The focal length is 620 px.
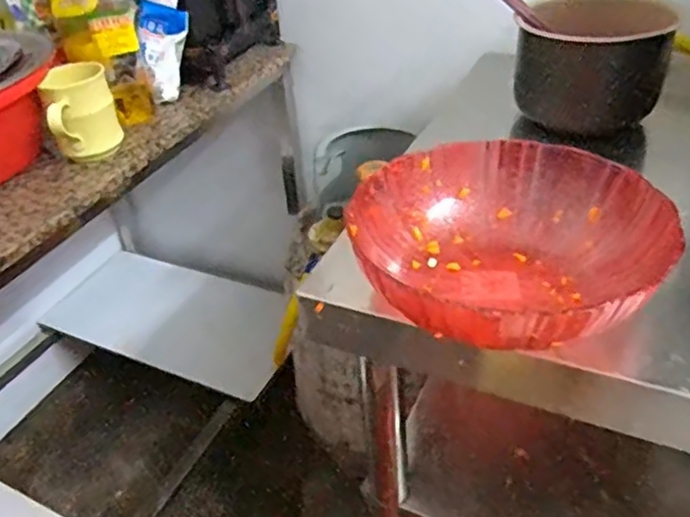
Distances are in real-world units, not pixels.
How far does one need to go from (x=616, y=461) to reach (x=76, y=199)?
714 millimetres

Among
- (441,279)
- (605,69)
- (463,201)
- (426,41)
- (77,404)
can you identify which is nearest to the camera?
(441,279)

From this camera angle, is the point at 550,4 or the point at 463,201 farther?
the point at 550,4

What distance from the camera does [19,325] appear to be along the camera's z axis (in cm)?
139.8

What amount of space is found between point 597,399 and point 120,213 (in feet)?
4.037

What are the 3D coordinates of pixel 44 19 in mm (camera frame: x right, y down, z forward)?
(-439, -349, 884)

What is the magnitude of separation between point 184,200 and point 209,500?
745mm

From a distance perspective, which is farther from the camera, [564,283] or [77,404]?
[77,404]

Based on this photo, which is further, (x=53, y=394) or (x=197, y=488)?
(x=53, y=394)

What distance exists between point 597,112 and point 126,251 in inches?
51.42

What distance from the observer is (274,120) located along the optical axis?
147.8cm

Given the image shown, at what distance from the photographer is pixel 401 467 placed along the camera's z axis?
717mm

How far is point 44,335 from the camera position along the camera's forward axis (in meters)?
1.428

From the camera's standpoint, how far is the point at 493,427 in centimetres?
79.7

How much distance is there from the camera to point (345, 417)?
3.623ft

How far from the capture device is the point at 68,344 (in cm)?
148.4

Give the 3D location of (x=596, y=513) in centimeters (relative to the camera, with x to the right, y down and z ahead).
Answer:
(29.6, 30.2, 75.9)

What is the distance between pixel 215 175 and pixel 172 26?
664mm

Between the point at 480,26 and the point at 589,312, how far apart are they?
890mm

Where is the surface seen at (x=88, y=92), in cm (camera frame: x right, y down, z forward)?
(-31.4, -20.4, 74.6)

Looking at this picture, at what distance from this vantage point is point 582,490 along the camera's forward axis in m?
0.770

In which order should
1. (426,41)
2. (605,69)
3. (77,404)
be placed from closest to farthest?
1. (605,69)
2. (426,41)
3. (77,404)

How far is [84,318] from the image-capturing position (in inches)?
59.05
